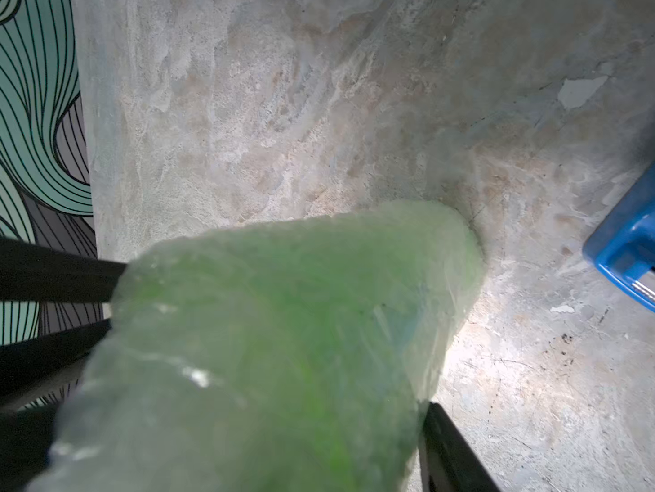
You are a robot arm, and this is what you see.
### Checking: how far is the spot at (x=588, y=94) from my camera right now in mm? No need to be exact. Return JSON.
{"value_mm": 146}

### Could you estimate how far the spot at (x=585, y=10) is from the camera in mm? No need to be exact. Return JSON.
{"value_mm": 141}

### What's the depth of the spot at (x=489, y=297) in this frame in mm? No need to be exact. Return JSON.
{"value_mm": 187}

### Which is further into the scene, the spot at (x=288, y=69) or the spot at (x=623, y=315)? Return JSON.
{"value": "spot at (x=288, y=69)"}

### The spot at (x=312, y=51) nearer to the lens than the spot at (x=273, y=463)? Return JSON.
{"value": false}

